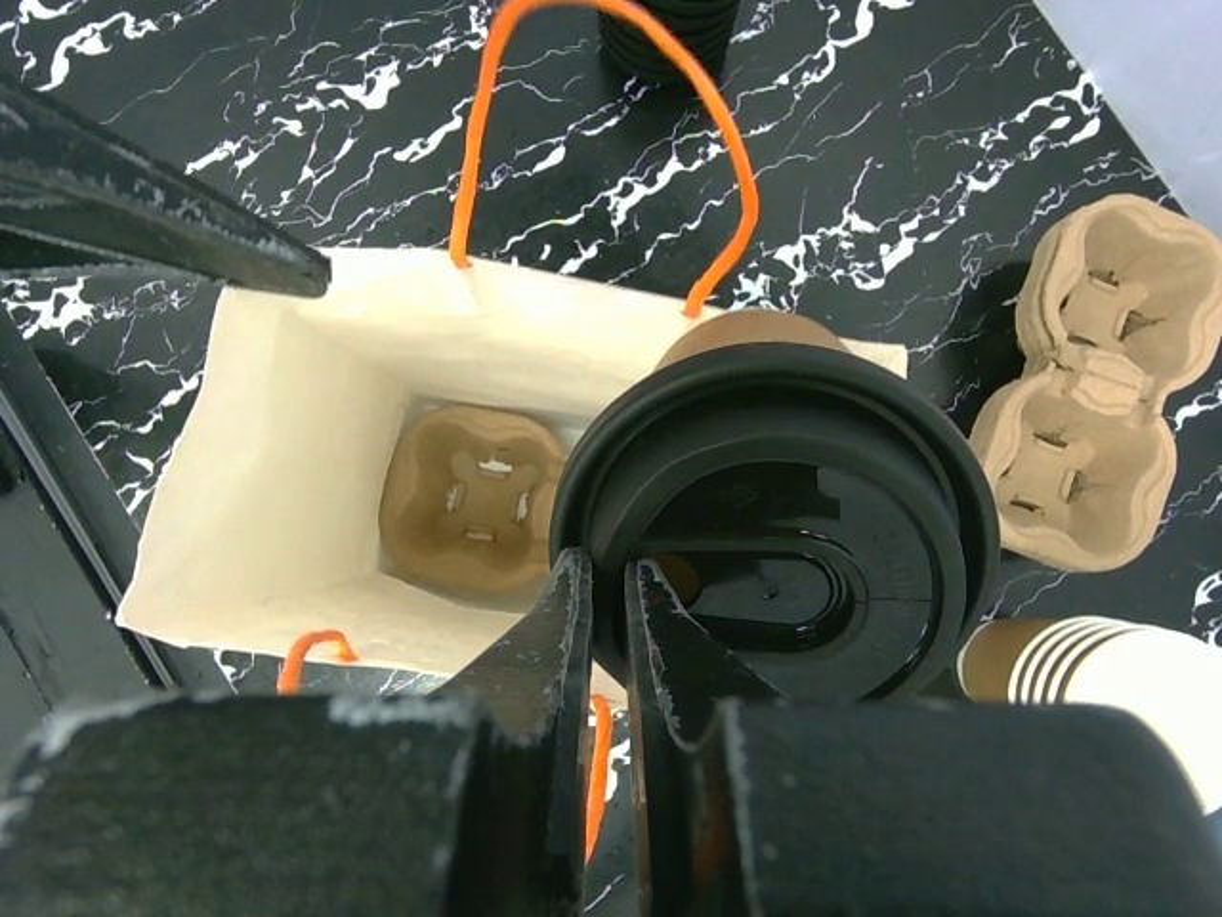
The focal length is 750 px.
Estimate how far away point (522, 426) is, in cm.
46.3
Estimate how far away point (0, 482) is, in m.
0.48
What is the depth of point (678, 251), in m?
0.50
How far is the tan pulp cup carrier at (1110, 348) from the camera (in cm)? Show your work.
Physical span ≈ 21.6 cm
Opposite edges: (1037, 558), (1160, 206)
Span in pixels = sqrt((1160 - 1037)^2 + (558 - 206)^2) = 373 px
Depth = focal length * physical span / span in pixels = 750 * 21.6 / 373 = 43.4 cm
